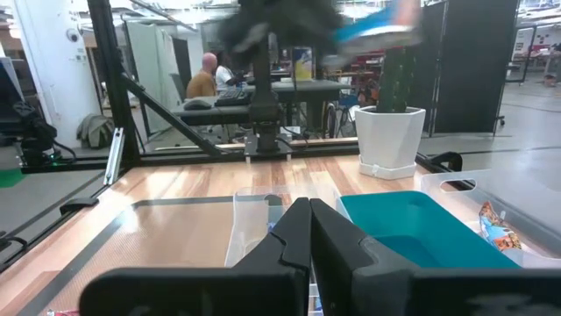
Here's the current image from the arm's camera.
Prompt: Work out how far the teal tub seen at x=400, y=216 is from the camera's viewpoint. Give it in cm.
Response: 40.5 centimeters

Prompt: how far is the teal tub off the gripper line vertically in the hand cam
Give it in cm.
Response: down: 16.3 centimeters

Prompt: Which way should the end effector shift to line up with the teal tub, left or right?
Response: right

